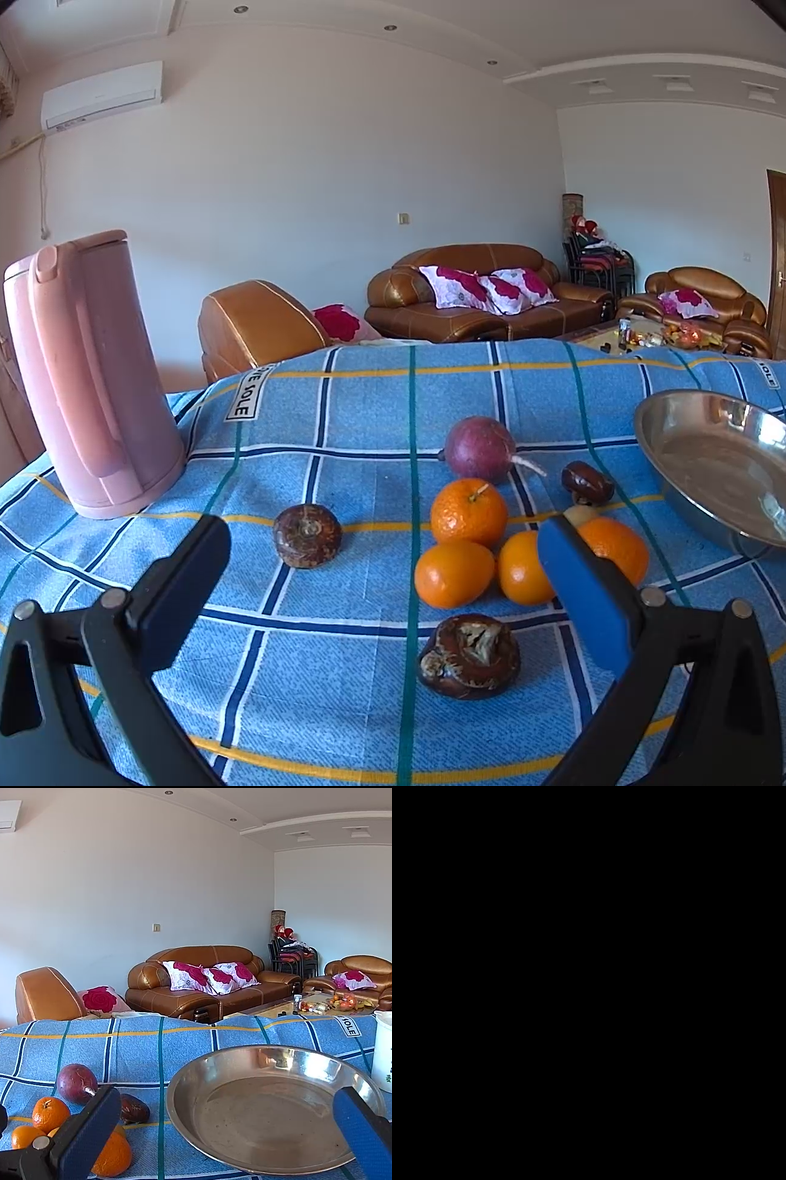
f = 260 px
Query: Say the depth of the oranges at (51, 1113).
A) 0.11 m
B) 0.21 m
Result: B)
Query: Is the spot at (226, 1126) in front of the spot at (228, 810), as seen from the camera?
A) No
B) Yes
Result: B)
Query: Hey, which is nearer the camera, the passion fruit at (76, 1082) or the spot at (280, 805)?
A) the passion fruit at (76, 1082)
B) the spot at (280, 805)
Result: A)
